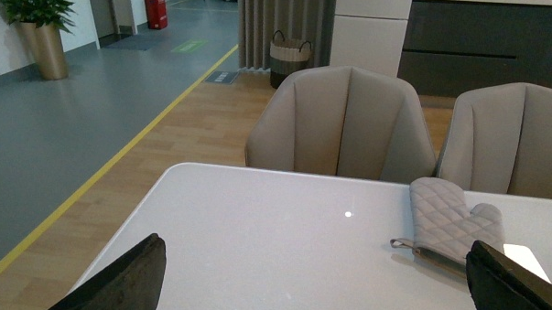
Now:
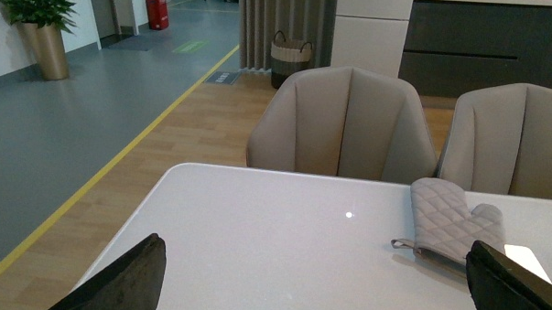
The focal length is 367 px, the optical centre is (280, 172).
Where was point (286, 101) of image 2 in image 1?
[285, 101]
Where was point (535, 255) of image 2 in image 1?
[534, 254]
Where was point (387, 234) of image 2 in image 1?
[386, 234]
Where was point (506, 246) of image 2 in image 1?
[505, 245]
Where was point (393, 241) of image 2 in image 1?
[392, 241]
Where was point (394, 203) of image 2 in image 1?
[393, 203]
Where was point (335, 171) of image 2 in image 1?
[334, 171]
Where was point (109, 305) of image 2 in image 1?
on the gripper
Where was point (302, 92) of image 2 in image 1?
[301, 92]
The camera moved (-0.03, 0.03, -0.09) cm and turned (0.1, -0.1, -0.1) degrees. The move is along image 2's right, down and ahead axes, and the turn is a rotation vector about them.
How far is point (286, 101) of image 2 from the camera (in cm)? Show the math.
In image 1: (285, 101)
Lens distortion: small
With the camera's turn undone = (285, 101) rotated by (-0.1, 0.1, 0.1) degrees = (286, 102)
Disparity in y = 102 - 101 = 1 px, too small to triangulate
Depth by eye ≈ 86.4 cm
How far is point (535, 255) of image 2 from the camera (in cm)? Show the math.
In image 1: (534, 254)
Lens distortion: small
With the camera's turn undone = (534, 254) rotated by (-0.1, 0.1, 0.1) degrees = (535, 255)
Disparity in x = 535 - 535 = 0 px, too small to triangulate
Depth by eye ≈ 59.7 cm
